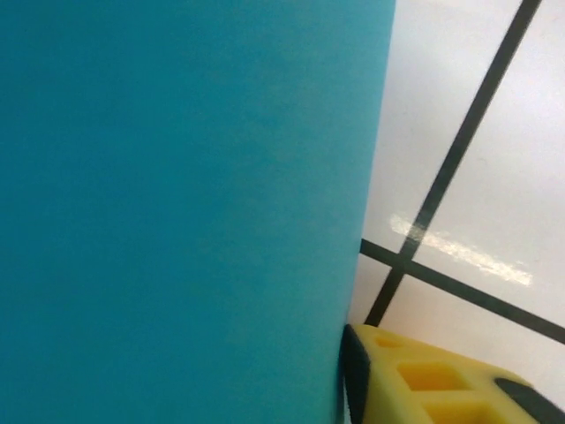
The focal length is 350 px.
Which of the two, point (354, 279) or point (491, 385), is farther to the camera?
point (354, 279)

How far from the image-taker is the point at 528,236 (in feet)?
0.290

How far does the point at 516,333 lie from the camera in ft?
0.300

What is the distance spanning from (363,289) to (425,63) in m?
0.061

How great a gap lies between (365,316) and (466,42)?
0.248ft

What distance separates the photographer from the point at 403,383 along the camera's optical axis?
6.1cm

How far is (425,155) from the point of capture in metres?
0.090

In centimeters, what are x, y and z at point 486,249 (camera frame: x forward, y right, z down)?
(9.0, 5.3, 0.9)

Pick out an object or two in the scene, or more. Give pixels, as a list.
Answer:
- paper plane (176, 203)

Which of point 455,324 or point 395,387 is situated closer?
point 395,387

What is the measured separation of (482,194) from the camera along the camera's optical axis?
8.9 cm

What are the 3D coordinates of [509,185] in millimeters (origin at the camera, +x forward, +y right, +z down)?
(88, 58, -8)

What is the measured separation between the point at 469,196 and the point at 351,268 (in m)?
0.036

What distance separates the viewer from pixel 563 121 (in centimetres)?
8.5

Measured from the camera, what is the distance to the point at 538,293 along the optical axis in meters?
0.090

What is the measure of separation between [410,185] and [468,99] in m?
0.026

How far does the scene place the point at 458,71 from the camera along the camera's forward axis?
0.087 metres
